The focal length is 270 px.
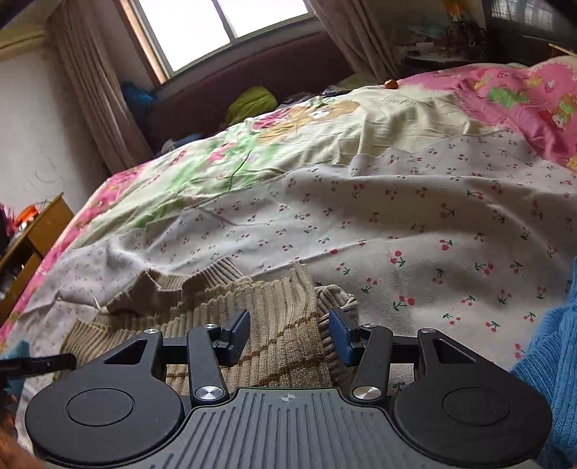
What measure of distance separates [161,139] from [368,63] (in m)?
1.693

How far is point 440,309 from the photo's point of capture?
17.2 cm

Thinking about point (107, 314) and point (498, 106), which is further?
point (498, 106)

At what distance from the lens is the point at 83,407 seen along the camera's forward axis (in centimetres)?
4.0

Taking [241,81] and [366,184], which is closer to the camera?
[366,184]

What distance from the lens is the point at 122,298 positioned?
0.271 m

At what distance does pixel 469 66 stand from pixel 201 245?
1004 millimetres

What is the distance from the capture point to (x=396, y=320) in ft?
0.589

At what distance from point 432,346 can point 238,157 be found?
1.903ft

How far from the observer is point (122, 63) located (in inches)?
62.32

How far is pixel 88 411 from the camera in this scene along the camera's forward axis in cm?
4.0

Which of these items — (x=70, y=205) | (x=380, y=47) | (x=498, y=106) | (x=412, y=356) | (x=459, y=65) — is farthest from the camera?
(x=70, y=205)

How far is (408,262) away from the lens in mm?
207

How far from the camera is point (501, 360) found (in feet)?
0.391

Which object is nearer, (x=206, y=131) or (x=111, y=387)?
(x=111, y=387)

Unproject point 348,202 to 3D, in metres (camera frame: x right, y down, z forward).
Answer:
(0.067, -0.053, 0.296)

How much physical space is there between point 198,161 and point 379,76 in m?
1.260

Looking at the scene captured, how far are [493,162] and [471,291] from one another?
8.31 inches

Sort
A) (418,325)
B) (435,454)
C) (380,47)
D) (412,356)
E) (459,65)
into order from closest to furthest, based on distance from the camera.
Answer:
(435,454), (412,356), (418,325), (459,65), (380,47)

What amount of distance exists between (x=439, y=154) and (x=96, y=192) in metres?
1.392

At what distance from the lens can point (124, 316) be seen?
26.8 cm

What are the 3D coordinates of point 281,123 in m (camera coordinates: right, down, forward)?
(-0.022, -0.358, 0.704)

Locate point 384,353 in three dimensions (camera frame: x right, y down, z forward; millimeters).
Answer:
(29, 32, 74)
